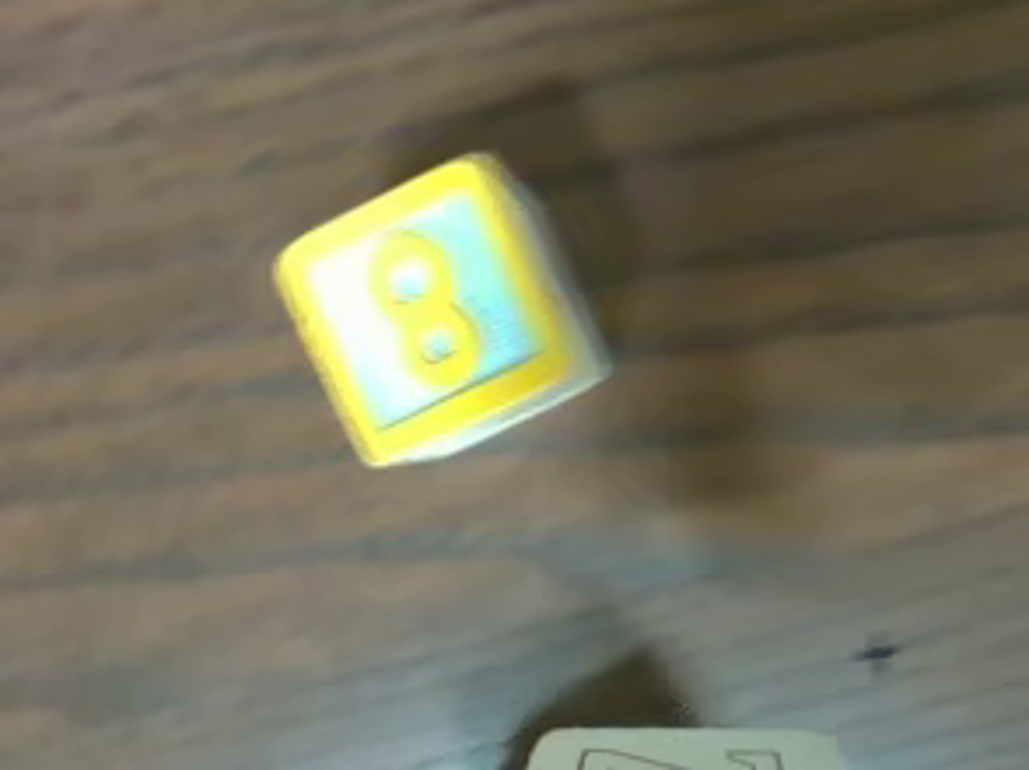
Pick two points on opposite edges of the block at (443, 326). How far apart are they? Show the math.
True span ≈ 3.2 cm
Opposite edges: (382, 198), (494, 431)
Span in the image = √((494 − 382)² + (431 − 198)²) = 259 px
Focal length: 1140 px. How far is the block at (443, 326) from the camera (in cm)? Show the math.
Distance from the camera = focal length × true span ÷ span in the image = 1140 × 3.2 ÷ 259 = 14.1 cm
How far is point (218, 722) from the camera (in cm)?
18.0
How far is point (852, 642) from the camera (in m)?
0.173
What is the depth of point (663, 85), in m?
0.166
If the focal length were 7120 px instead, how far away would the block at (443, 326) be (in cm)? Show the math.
Distance from the camera = focal length × true span ÷ span in the image = 7120 × 3.2 ÷ 259 = 88.0 cm
